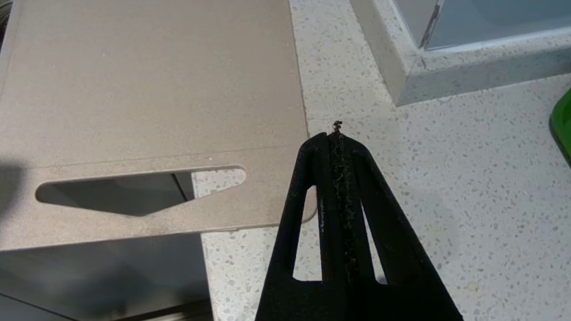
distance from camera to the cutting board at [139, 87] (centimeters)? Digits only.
35.8
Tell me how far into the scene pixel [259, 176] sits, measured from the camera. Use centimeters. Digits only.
32.4
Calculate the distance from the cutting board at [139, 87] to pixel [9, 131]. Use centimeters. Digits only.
10.3
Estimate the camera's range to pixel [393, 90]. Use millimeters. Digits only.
352
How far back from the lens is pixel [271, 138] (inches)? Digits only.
13.3
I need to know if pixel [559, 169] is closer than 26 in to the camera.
Yep
